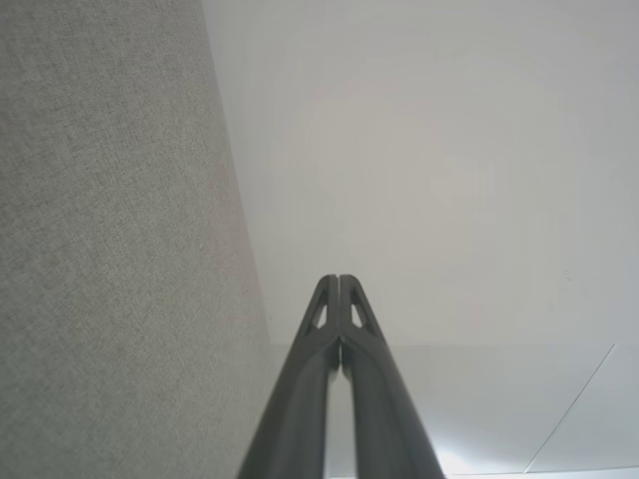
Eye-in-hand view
Pixel (76, 247) is at a depth of 169 millimeters.
Measured point to point, pixel (234, 322) and pixel (76, 247) are 230 millimeters apart.
Looking at pixel (33, 329) and pixel (196, 323), the one further back is pixel (196, 323).
